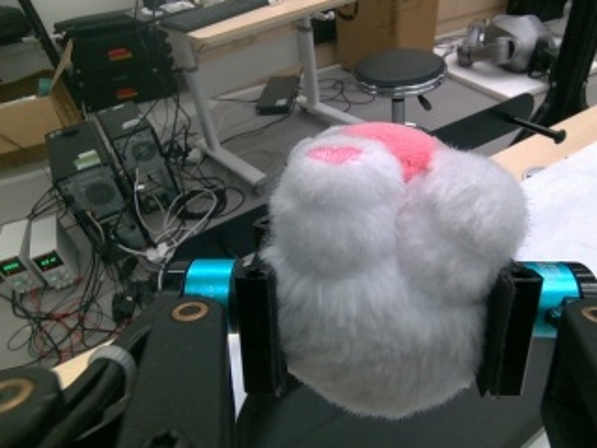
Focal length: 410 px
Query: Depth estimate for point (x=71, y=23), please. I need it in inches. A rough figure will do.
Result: 90 in.
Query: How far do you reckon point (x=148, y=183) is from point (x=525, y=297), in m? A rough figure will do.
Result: 1.64 m.
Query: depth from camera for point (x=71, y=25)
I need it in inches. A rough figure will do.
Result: 89 in.
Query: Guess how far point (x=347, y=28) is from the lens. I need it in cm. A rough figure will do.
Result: 234 cm.
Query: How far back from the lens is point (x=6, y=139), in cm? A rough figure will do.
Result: 202 cm.
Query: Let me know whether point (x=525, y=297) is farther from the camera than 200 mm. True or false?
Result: False.
